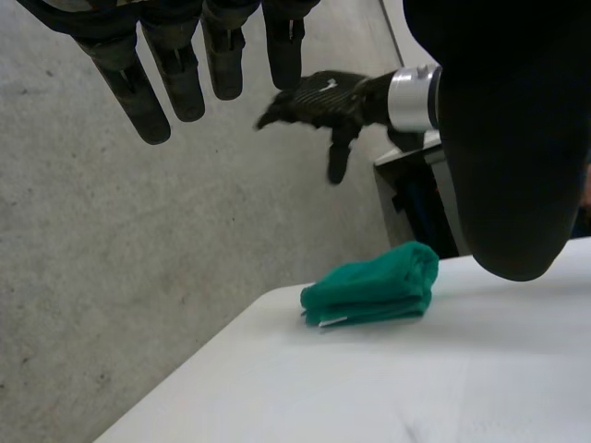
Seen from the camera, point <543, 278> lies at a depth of 20in.
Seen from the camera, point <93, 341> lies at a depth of 24in.
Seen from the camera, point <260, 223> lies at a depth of 39in.
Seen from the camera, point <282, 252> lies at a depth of 41in.
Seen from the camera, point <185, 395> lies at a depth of 23in.
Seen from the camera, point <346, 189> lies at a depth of 57in.
